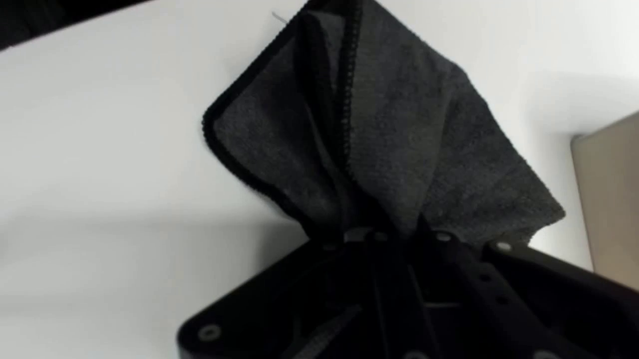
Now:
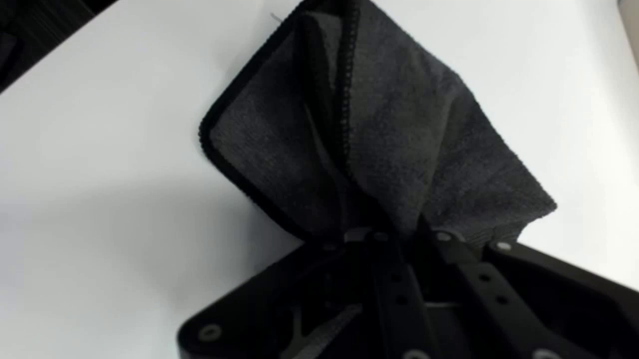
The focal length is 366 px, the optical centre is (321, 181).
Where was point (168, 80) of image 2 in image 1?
[84, 115]
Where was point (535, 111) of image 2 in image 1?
hidden
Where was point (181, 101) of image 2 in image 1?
[90, 140]
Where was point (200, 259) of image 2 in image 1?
[45, 315]
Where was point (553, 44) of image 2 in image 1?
hidden
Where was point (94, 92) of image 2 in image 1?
[4, 110]
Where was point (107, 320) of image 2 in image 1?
out of view
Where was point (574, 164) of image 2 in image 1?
hidden
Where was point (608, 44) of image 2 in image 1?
[554, 182]
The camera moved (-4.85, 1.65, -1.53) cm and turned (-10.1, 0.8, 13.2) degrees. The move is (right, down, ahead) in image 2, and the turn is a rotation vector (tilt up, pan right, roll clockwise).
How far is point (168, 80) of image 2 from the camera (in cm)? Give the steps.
Match in image 1: (84, 115)
Lens distortion: small
With the camera's turn undone = (84, 115) rotated by (10.1, -0.8, -13.2) degrees = (51, 106)
Parallax in x = 51 - 168 = -117 px
Pixels from centre = 51 - 321 = -270 px
Depth = (focal length * move right - pixels from centre * move ahead) / parallax = (366 * (-4.85) - (-270) * (-1.53)) / (-117) = (-1775.1 - 413.1) / (-117) = -2188.2 / (-117) = 18.7 cm
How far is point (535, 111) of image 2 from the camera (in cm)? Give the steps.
Match in image 1: hidden, so can't triangulate
Estimated depth ≈ 20.6 cm
